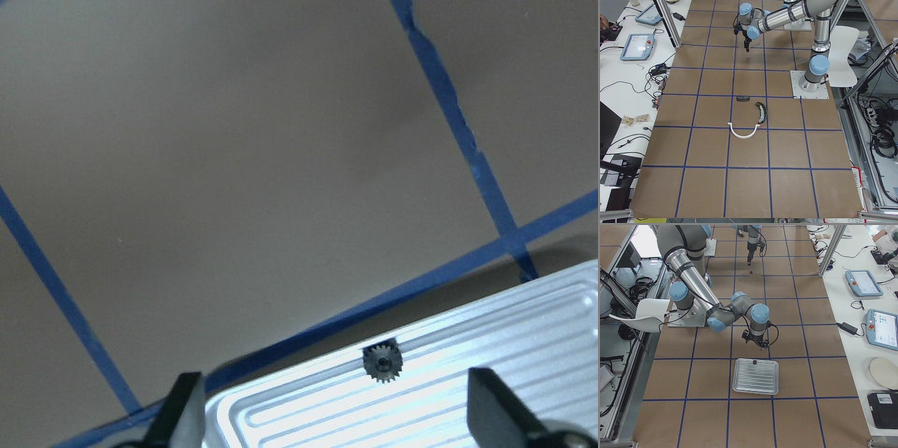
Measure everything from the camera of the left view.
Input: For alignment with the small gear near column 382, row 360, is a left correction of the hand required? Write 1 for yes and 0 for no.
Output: 0
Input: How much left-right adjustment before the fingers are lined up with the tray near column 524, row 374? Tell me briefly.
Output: Looks like 0.115 m to the right.
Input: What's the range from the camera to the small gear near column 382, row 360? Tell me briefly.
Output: 0.235 m from the camera.
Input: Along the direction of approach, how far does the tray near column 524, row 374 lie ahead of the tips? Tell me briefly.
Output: Still 0.082 m.
